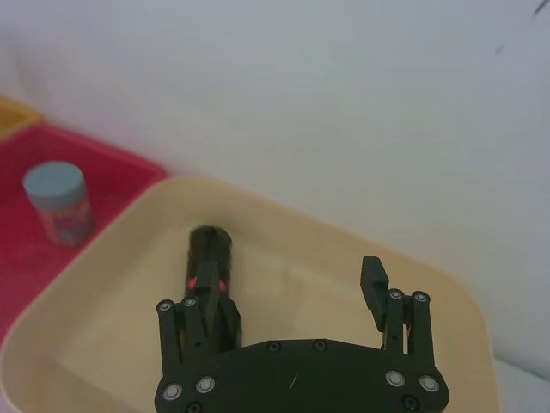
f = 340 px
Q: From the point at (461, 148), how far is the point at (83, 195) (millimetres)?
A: around 346 mm
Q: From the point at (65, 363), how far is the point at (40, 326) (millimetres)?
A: around 57 mm
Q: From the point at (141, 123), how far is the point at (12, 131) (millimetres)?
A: around 139 mm
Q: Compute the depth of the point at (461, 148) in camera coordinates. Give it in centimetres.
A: around 26.8 cm
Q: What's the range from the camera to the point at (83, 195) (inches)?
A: around 13.0 in
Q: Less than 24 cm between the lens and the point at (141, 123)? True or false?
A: false
